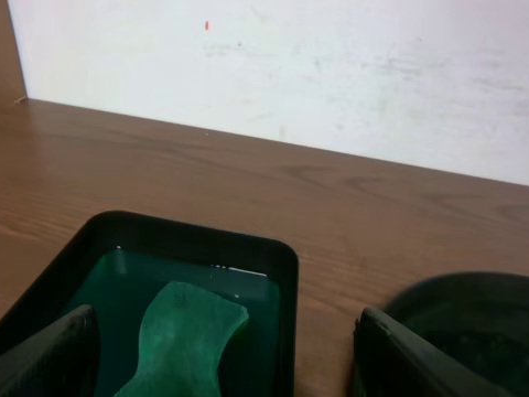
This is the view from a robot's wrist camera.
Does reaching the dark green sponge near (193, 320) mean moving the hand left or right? left
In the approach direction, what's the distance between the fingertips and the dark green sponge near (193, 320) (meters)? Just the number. 0.117
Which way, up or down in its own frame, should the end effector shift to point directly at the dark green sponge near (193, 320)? down
